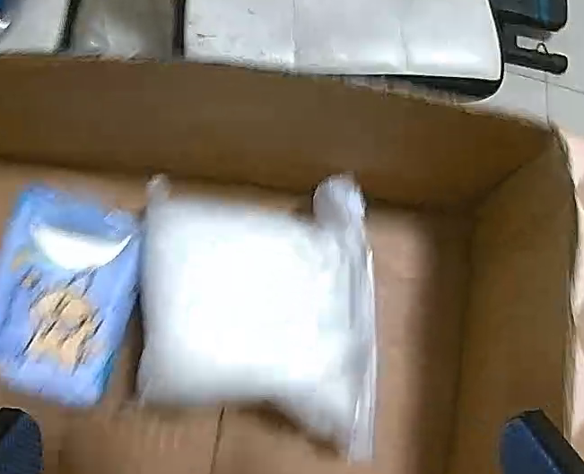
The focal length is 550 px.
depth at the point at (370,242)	27.9 centimeters
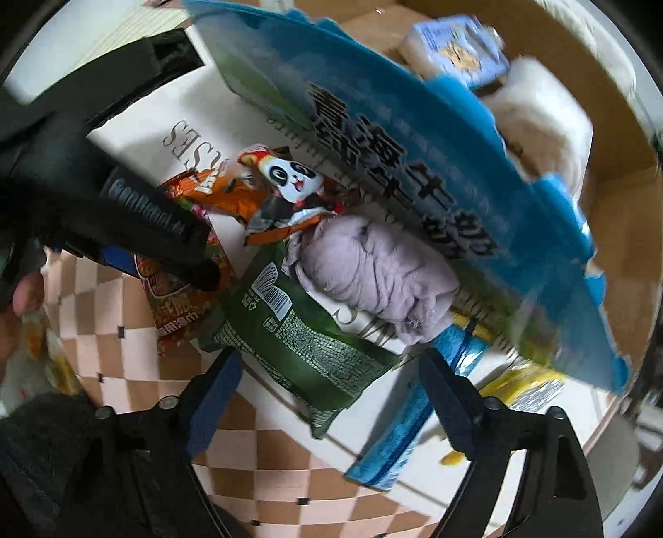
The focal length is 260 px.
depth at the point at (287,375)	13.9 centimeters
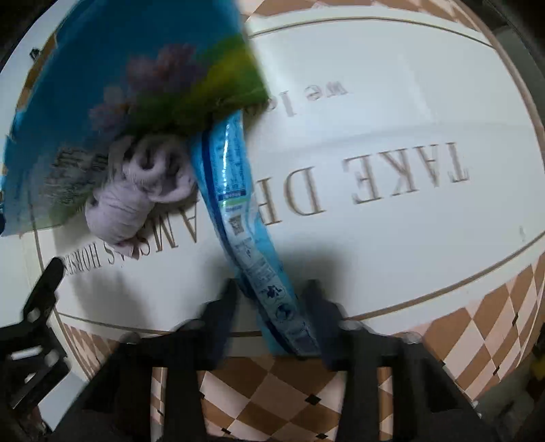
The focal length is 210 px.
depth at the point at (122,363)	5.1 centimeters
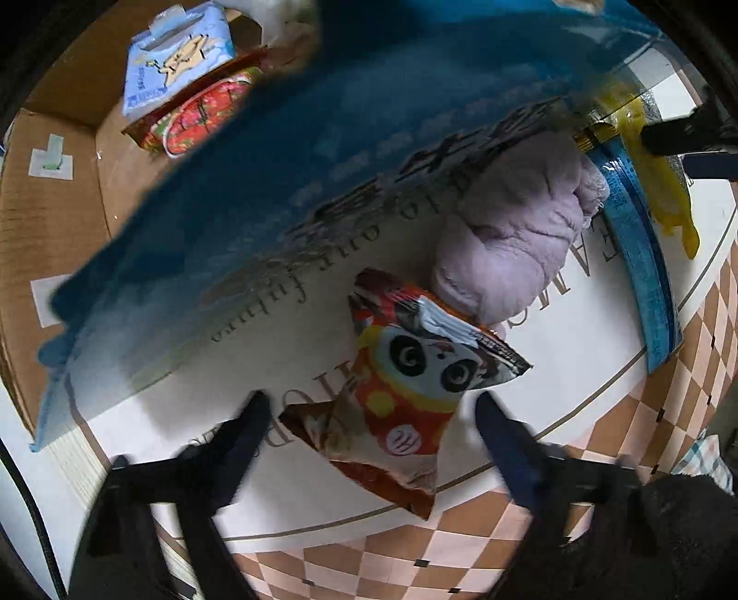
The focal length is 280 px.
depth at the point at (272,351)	12.4 centimeters
